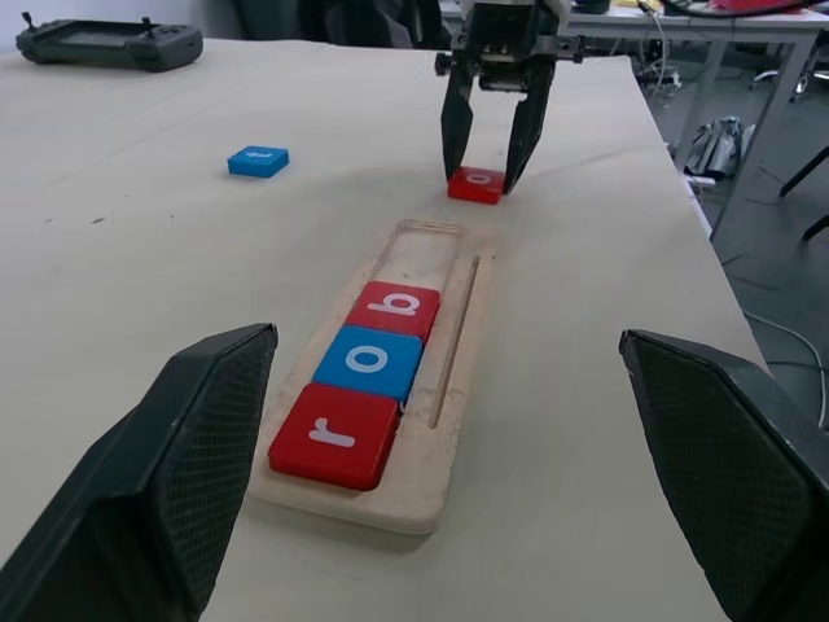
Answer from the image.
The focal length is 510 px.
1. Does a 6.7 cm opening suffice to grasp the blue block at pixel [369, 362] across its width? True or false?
True
